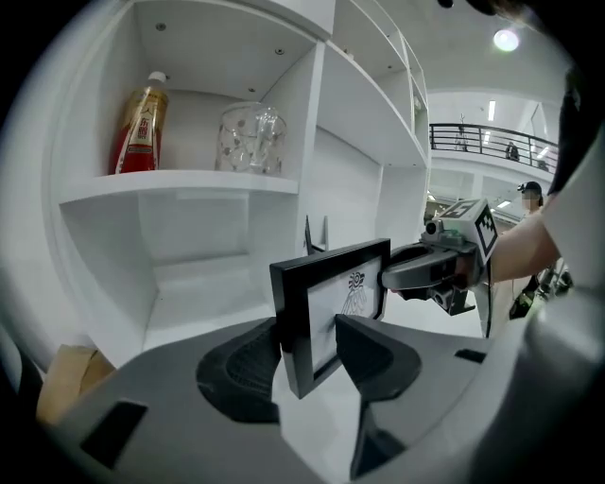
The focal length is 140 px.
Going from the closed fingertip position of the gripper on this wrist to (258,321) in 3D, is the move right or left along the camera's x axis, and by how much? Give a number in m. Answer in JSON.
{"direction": "left", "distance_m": 0.038}

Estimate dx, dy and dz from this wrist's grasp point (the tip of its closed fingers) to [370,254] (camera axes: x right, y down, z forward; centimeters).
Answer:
(5.0, -4.5, 1.0)

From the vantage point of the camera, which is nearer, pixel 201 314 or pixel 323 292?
pixel 323 292

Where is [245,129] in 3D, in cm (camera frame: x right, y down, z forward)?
(-6.4, -12.5, 12.2)

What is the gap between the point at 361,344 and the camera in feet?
0.212

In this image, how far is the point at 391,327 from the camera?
0.065 metres

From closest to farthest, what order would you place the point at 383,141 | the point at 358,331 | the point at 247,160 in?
the point at 358,331, the point at 247,160, the point at 383,141

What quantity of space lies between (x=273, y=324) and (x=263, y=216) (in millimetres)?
213

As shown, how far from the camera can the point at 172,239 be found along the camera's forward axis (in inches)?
10.55

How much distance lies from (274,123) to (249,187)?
9.0 centimetres

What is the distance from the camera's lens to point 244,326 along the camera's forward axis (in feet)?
0.244

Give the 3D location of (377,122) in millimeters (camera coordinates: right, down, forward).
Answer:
(210, -353, 310)

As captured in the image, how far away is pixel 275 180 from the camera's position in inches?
5.60

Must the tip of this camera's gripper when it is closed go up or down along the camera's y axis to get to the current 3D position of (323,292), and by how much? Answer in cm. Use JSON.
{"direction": "up", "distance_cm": 2.1}

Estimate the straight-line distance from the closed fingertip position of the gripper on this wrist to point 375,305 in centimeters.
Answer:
7.3

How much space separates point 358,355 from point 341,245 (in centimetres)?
55.4

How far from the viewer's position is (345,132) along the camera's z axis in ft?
1.371

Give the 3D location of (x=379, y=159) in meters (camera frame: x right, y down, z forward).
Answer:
(0.373, -0.427, 0.602)

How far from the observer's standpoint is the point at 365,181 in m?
0.637

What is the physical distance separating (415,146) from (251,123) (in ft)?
1.859

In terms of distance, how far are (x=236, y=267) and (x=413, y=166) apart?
0.878 metres

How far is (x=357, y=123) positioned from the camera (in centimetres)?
34.1

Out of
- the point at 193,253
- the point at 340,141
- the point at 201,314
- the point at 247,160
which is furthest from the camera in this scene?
the point at 340,141

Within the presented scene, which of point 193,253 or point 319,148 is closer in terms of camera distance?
point 193,253

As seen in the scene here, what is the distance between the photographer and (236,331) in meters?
0.067

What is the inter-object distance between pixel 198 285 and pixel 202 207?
0.197 m

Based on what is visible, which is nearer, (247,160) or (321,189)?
(247,160)
